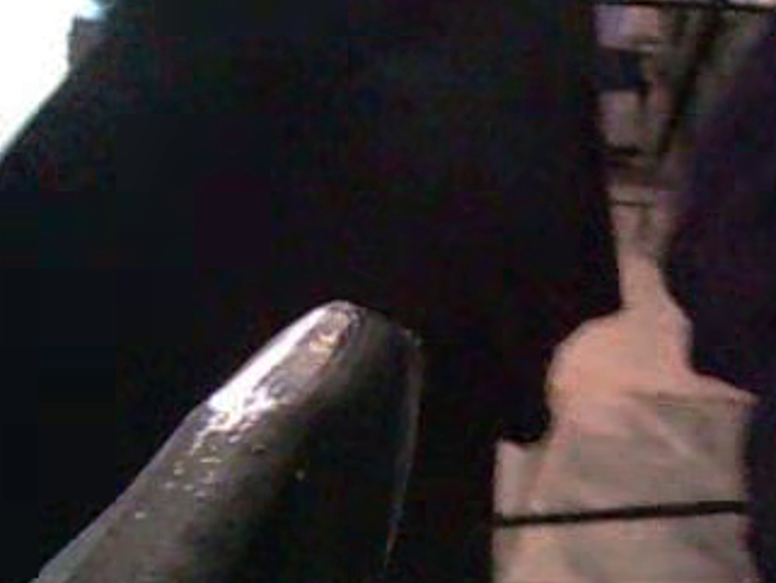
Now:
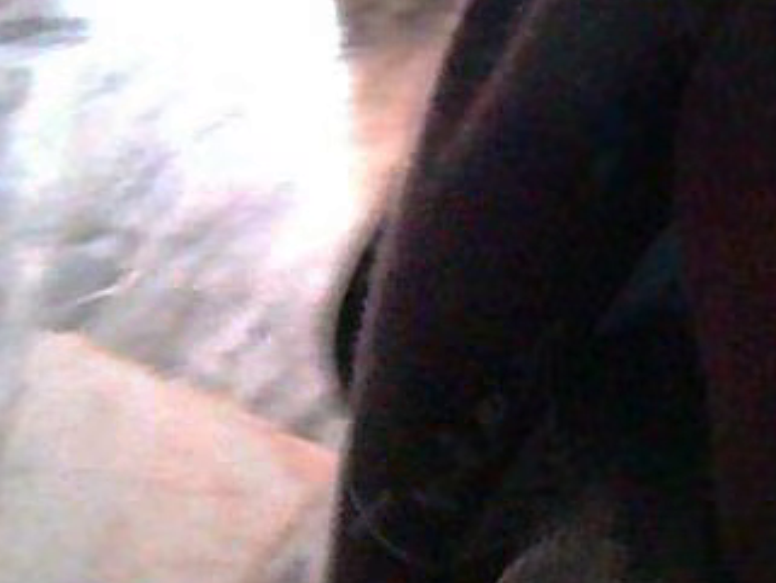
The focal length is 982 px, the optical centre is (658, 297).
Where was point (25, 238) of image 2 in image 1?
out of view
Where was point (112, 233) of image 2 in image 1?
out of view
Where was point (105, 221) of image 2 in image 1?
out of view
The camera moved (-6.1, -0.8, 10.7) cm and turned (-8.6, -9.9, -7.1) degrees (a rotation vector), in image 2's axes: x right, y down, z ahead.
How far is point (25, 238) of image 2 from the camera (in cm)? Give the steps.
In image 1: out of view, so can't triangulate
Depth ≈ 100.6 cm
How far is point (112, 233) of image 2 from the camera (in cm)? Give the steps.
In image 1: out of view, so can't triangulate
Depth ≈ 102.8 cm
